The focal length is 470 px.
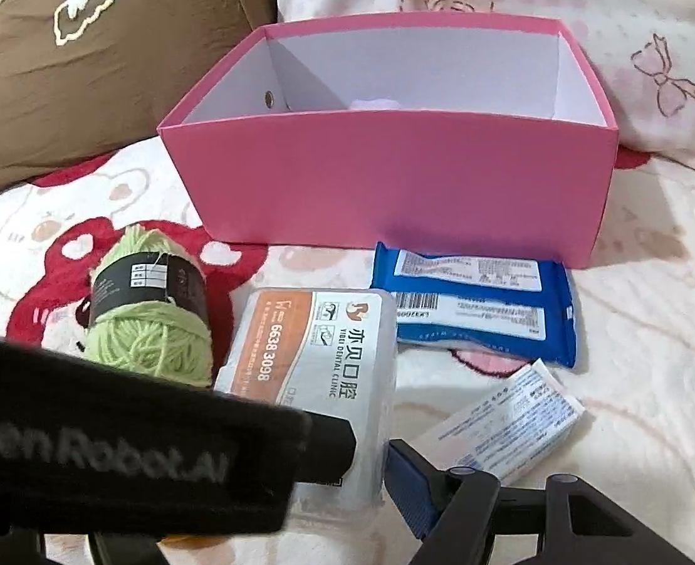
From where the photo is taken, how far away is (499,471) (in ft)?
0.610

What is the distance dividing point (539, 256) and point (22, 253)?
19.17 inches

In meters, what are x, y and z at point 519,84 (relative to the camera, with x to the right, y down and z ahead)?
(0.167, -0.190, 0.395)

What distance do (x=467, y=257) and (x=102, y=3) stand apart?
50.5 centimetres

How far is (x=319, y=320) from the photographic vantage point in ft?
0.495

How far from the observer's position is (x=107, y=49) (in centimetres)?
45.3

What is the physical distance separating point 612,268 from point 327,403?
0.248m

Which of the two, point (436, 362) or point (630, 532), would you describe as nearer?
point (630, 532)

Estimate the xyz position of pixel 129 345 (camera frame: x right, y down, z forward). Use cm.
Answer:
(-11.2, 3.0, 21.9)

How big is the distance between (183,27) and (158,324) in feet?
1.260

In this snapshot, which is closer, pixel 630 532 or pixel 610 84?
pixel 630 532

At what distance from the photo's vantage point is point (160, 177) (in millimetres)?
443

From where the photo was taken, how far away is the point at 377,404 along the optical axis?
0.131 meters

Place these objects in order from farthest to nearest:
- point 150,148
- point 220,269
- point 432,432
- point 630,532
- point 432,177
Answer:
1. point 150,148
2. point 220,269
3. point 432,177
4. point 432,432
5. point 630,532

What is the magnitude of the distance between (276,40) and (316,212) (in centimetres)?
22.6

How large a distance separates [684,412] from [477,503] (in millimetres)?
205

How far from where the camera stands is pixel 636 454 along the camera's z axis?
0.193 meters

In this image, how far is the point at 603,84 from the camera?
35.5cm

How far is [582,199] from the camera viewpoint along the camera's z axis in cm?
24.8

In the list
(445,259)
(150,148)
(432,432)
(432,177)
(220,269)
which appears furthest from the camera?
(150,148)

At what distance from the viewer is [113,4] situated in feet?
1.414

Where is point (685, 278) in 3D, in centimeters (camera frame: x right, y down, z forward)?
(24.0, -1.2, 26.7)

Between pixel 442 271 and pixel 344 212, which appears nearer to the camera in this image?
pixel 442 271
